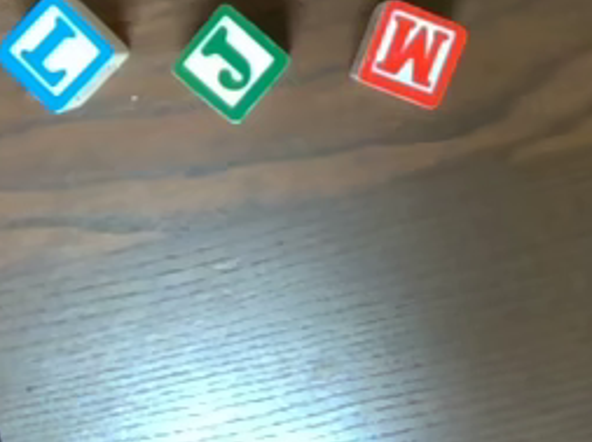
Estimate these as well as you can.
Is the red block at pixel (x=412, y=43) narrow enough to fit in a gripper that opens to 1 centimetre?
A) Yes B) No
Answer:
B
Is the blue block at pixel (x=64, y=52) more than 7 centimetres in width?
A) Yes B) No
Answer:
B
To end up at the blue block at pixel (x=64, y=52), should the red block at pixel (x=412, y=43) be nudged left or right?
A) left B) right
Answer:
A
